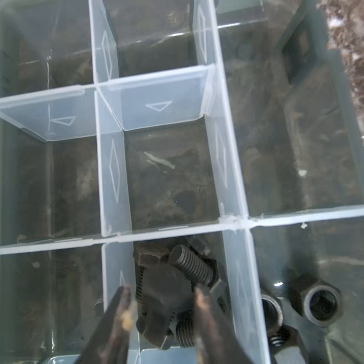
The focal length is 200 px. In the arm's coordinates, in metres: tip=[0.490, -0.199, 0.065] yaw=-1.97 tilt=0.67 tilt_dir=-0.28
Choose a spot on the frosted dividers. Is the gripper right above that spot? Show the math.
Frosted dividers: at (113, 176)
Going straight down, the gripper lands at: (169, 271)
Offset right in the image: about -0.029 m
Offset up in the image: about 0.056 m
Image right, in the arm's axes = (cos(yaw), sin(yaw)) = (cos(-1.97), sin(-1.97)) = (-0.389, -0.921)
Image up, in the arm's axes = (-sin(yaw), cos(yaw)) = (0.921, -0.389)
Move = offset right * image right + offset up * image up = -0.029 * (-0.389, -0.921) + 0.056 * (0.921, -0.389) = (0.063, 0.005) m
Goal = tip + move = (0.490, -0.199) + (0.063, 0.005) = (0.553, -0.194) m
Length of the move = sqrt(0.063^2 + 0.005^2) = 0.063 m
Lined up (within 0.02 m)? 0.063 >= 0.02, so no
